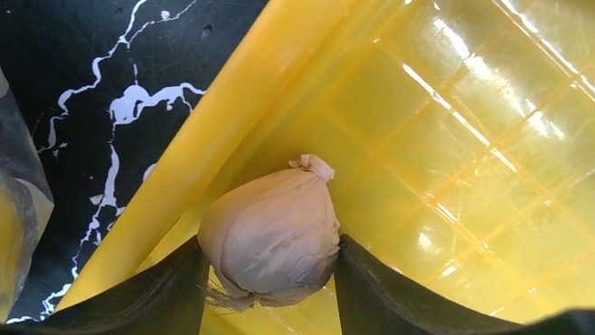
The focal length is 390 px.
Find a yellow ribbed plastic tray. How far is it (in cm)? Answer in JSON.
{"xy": [450, 143], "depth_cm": 12.8}
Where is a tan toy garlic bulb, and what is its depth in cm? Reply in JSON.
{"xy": [273, 237], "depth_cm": 12.1}
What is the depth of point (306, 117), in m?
0.136
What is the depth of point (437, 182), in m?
0.135
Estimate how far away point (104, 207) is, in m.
0.177
